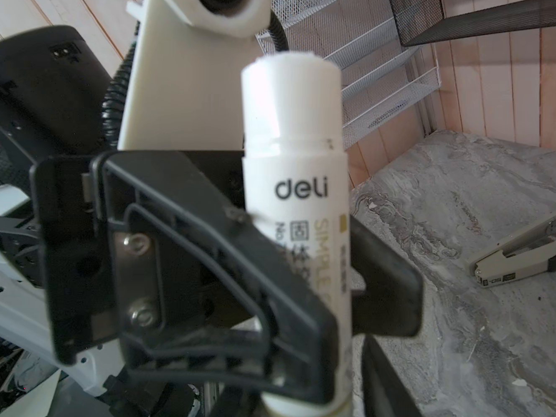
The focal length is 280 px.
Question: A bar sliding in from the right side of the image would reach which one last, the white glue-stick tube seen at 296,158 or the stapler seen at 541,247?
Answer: the white glue-stick tube

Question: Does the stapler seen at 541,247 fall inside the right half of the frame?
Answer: yes

